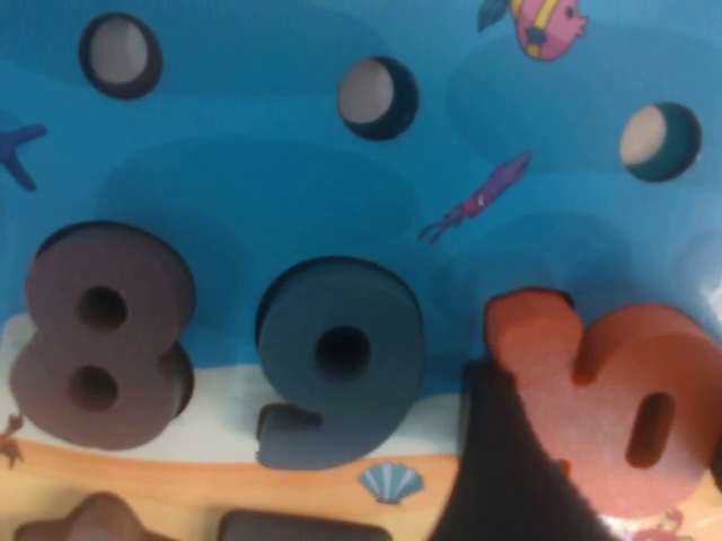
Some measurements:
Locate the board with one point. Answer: (x=271, y=169)
